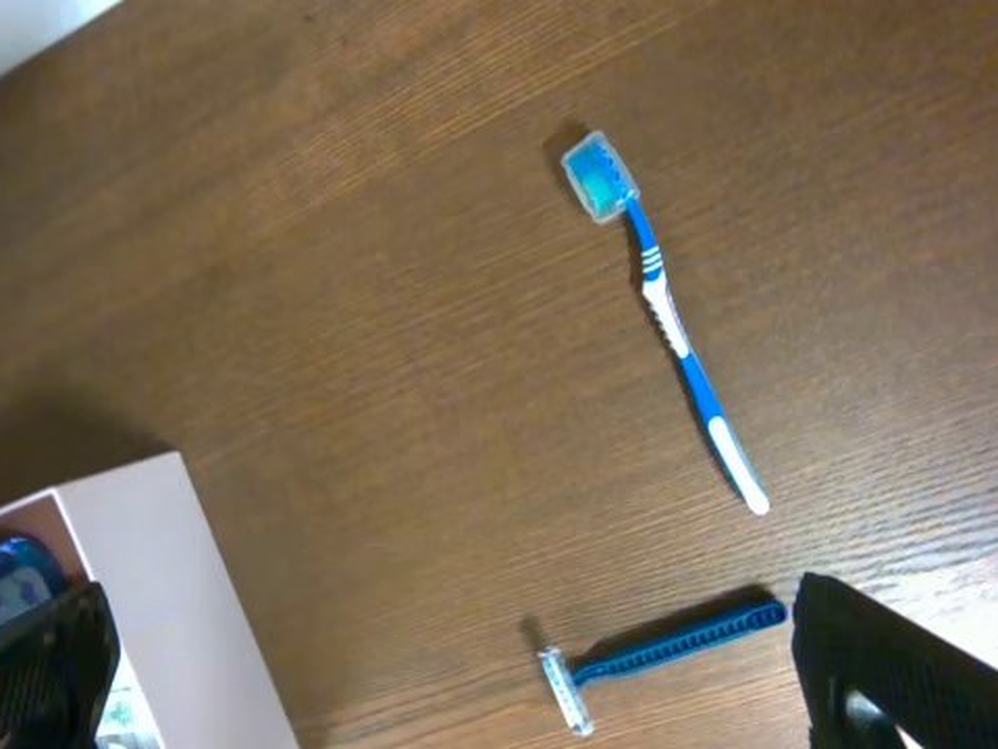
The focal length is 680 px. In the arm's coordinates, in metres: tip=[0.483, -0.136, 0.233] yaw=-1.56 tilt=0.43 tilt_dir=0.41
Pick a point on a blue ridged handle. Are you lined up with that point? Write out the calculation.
Blue ridged handle: at (745, 621)
Spot straight below the gripper: (525, 426)
Error right in the image: about 0.102 m
Error up in the image: about -0.088 m
Image right, in the arm's axes = (cos(yaw), sin(yaw)) = (cos(-1.56), sin(-1.56)) = (0.011, -1.000)
Image up, in the arm's axes = (-sin(yaw), cos(yaw)) = (1.000, 0.011)
Move = error right * image right + error up * image up = 0.102 * (0.011, -1.000) + (-0.088) * (1.000, 0.011) = (-0.087, -0.103) m
Target = tip + move = (0.483, -0.136) + (-0.087, -0.103) = (0.396, -0.239) m
Length of the move = sqrt((-0.087)^2 + (-0.103)^2) = 0.135 m
Lined up (within 0.02 m)? 0.135 >= 0.02, so no
